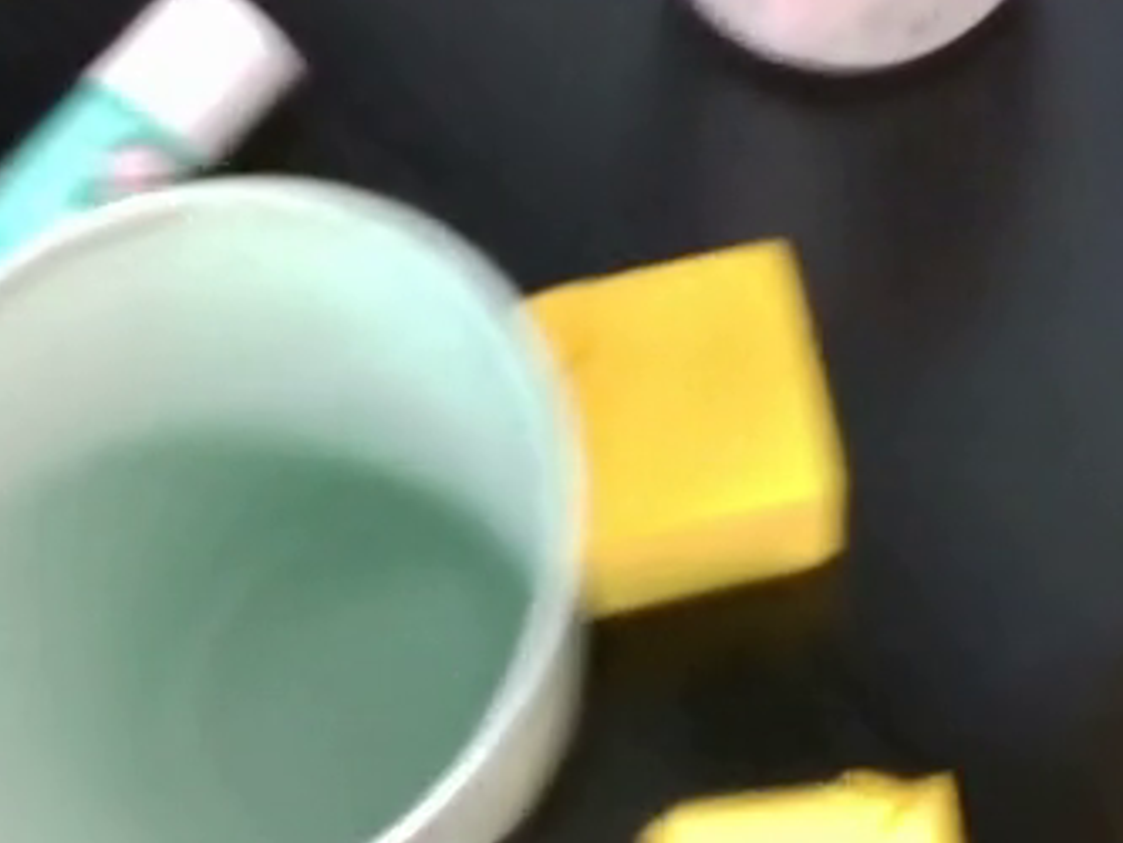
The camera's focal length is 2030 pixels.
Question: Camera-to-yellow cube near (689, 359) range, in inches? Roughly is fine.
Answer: about 11in

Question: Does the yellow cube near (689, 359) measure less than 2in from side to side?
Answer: yes

